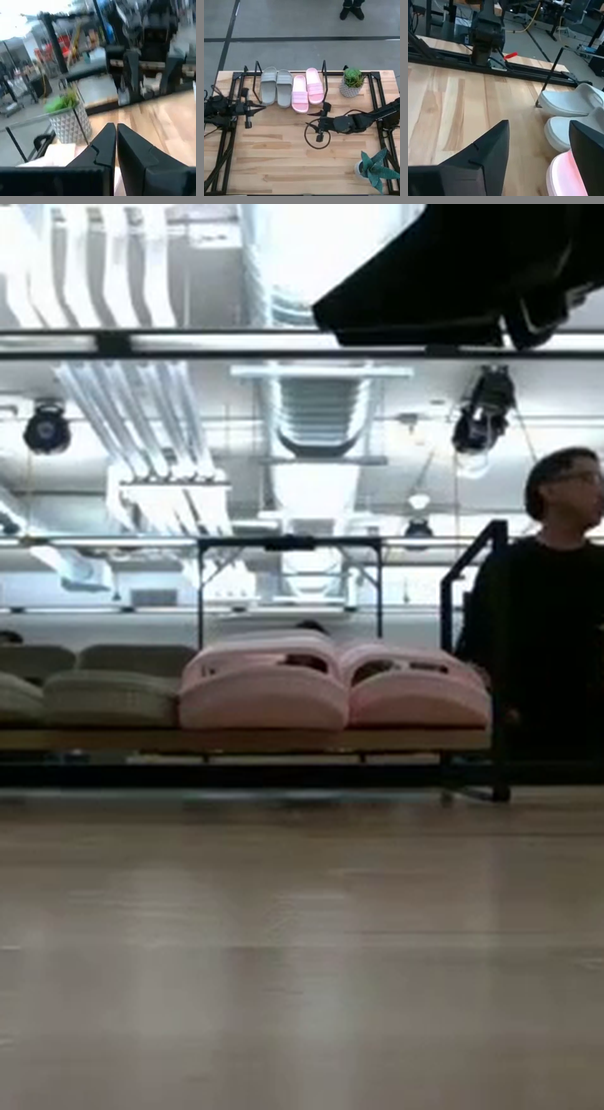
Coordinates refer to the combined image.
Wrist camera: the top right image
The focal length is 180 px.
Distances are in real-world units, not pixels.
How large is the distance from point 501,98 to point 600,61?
3300 millimetres

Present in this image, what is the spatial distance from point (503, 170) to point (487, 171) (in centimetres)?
2.5

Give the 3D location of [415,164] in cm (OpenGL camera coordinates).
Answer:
(-13.9, -10.3, -29.1)

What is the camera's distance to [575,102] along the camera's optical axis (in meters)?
0.43

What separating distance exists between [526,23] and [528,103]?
432.1cm

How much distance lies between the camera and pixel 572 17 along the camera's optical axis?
4.32 metres

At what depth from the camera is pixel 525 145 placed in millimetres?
374

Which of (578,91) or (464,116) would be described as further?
(578,91)

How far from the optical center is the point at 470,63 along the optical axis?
1.786 feet

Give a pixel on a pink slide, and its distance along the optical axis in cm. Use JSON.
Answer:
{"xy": [565, 174], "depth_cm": 26.4}

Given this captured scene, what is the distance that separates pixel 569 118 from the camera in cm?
36.6

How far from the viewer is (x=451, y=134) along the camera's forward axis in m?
0.35

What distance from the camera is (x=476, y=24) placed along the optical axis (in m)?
0.47

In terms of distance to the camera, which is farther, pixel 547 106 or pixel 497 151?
pixel 547 106

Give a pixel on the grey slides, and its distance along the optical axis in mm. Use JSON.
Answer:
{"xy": [587, 100], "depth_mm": 433}

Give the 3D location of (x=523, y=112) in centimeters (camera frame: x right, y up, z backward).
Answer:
(4.5, -3.7, -45.9)

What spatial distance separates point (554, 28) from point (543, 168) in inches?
182.59

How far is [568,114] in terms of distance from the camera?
385 millimetres
